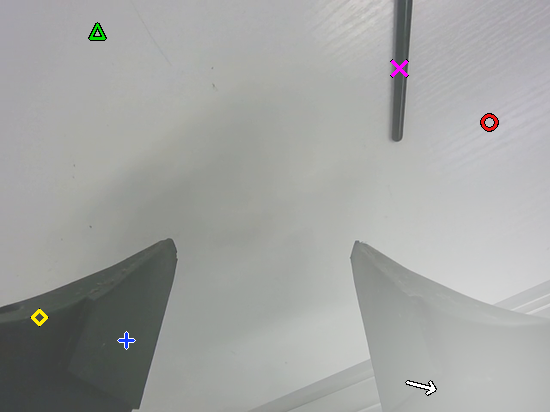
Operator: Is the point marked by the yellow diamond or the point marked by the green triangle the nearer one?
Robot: point marked by the yellow diamond
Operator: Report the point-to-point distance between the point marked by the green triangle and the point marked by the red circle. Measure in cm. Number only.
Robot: 21
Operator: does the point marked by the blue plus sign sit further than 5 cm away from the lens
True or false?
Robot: true
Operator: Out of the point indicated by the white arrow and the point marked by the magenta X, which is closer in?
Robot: point indicated by the white arrow
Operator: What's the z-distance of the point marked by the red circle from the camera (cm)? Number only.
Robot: 18
